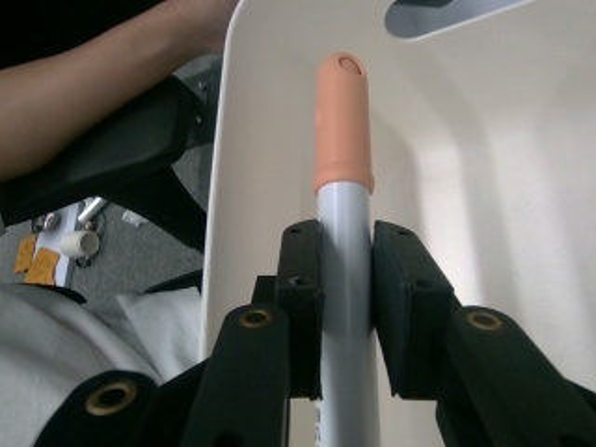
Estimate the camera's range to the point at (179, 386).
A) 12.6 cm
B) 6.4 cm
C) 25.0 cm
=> B)
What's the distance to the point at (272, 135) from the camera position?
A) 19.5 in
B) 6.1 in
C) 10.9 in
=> B)
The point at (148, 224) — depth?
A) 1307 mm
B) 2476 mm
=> A)
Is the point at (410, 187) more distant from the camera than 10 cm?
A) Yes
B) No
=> A)
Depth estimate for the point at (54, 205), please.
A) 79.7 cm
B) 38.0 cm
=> B)
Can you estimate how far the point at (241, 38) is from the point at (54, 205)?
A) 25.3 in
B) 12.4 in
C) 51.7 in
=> B)
